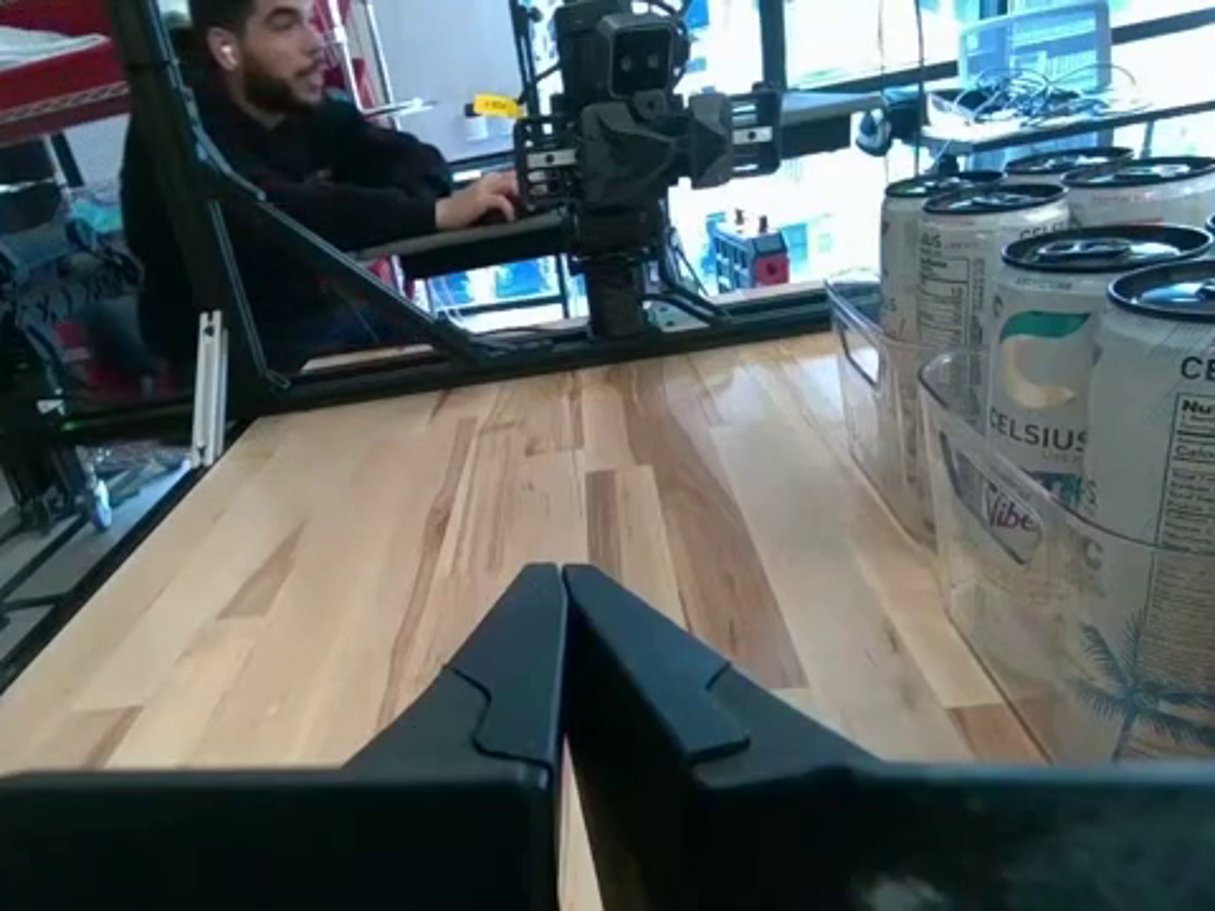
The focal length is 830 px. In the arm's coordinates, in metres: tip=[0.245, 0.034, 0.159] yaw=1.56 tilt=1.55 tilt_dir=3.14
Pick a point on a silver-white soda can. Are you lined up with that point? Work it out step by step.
Silver-white soda can: at (1064, 266)
Spot straight below the gripper: below the image
Error right in the image ≈ 0.170 m
Error up in the image ≈ 0.169 m
Image right, in the arm's axes = (cos(yaw), sin(yaw)) = (cos(1.56), sin(1.56)) = (0.011, 1.000)
Image up, in the arm's axes = (-sin(yaw), cos(yaw)) = (-1.000, 0.011)
Move = error right × image right + error up × image up = 0.170 × (0.011, 1.000) + 0.169 × (-1.000, 0.011) = (-0.167, 0.172) m
Target = tip + move = (0.245, 0.034) + (-0.167, 0.172) = (0.078, 0.206) m
Length of the move = √((-0.167)² + 0.172²) = 0.240 m
Lined up (within 0.02 m)? 0.240 ≥ 0.02, so no
